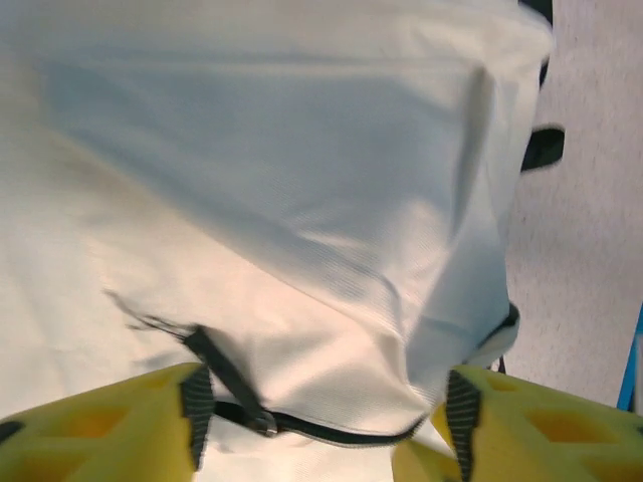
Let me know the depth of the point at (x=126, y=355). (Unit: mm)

approximately 166 mm

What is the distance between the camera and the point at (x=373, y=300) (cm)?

approximately 15.2 cm

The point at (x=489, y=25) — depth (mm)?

approximately 211 mm

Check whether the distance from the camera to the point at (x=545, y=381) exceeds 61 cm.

nope

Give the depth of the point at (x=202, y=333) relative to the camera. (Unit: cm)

approximately 16.3 cm

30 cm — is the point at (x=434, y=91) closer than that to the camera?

yep

